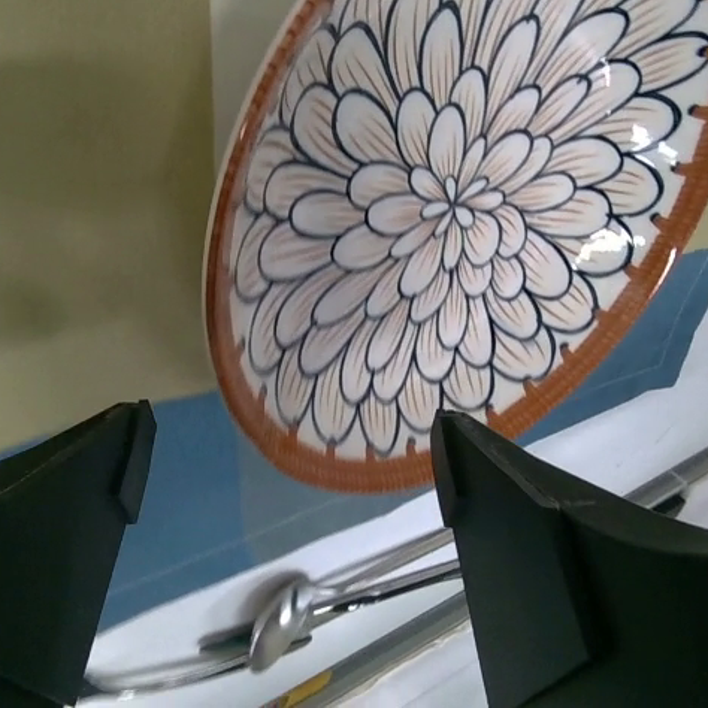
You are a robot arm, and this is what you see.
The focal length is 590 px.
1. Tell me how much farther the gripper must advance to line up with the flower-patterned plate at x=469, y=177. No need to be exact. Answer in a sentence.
Along the gripper's pointing direction, the flower-patterned plate at x=469, y=177 lies ahead of the fingertips by 9 centimeters.
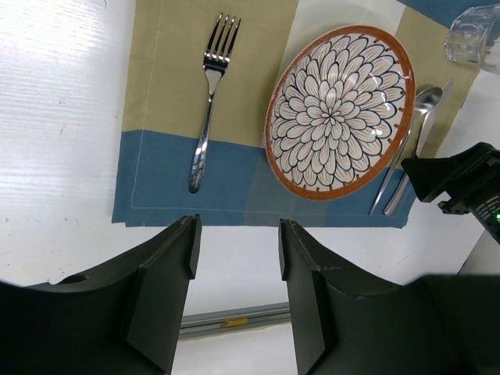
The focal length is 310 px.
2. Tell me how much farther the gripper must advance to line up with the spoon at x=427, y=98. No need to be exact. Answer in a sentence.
Along the gripper's pointing direction, the spoon at x=427, y=98 lies ahead of the fingertips by 29 centimeters.
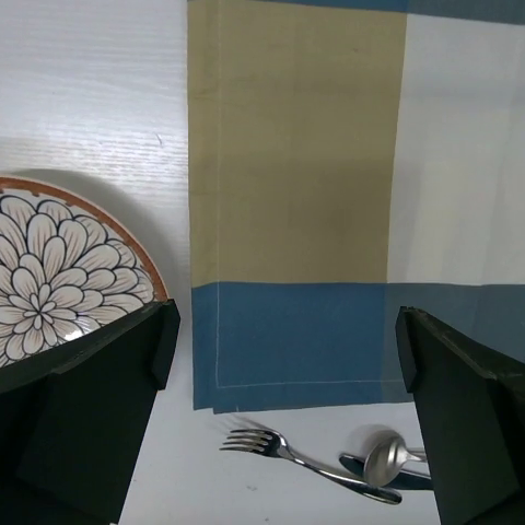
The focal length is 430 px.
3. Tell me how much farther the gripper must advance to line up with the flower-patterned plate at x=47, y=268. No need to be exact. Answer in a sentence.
Along the gripper's pointing direction, the flower-patterned plate at x=47, y=268 lies ahead of the fingertips by 11 centimeters.
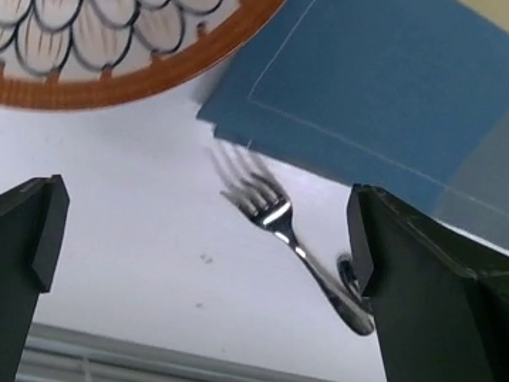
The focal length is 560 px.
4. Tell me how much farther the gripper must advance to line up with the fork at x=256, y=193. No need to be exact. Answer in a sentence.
Along the gripper's pointing direction, the fork at x=256, y=193 lies ahead of the fingertips by 9 centimeters.
